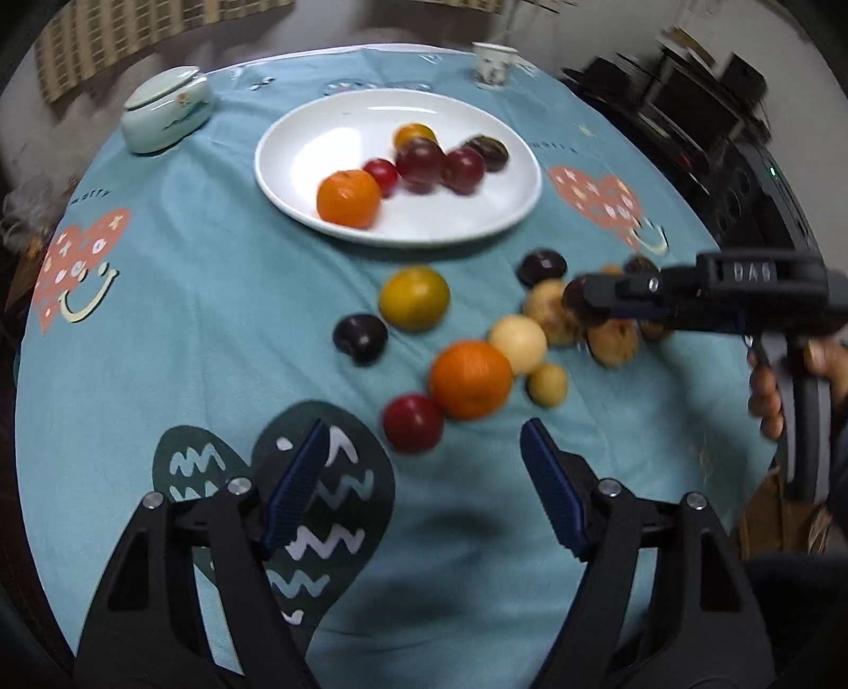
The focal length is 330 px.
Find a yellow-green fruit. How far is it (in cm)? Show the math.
Position in the image: (415, 297)
Opposite edges: (391, 325), (439, 273)
Size in pixels = sqrt((439 - 391)^2 + (325 - 273)^2) = 71 px
Actual size ≈ 4.0 cm
Depth = focal length * actual size / size in pixels = 330 * 4.0 / 71 = 18.6 cm
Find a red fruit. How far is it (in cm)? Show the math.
Position in the image: (412, 422)
Opposite edges: (381, 424), (443, 424)
Size in pixels = 443 - 381 = 62 px
Actual size ≈ 3.1 cm
Depth = focal length * actual size / size in pixels = 330 * 3.1 / 62 = 16.5 cm
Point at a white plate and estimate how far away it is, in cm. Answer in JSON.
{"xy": [297, 154], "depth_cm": 25.5}
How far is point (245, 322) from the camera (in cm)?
18.2
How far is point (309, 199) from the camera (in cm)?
23.2
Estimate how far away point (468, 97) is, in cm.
38.4
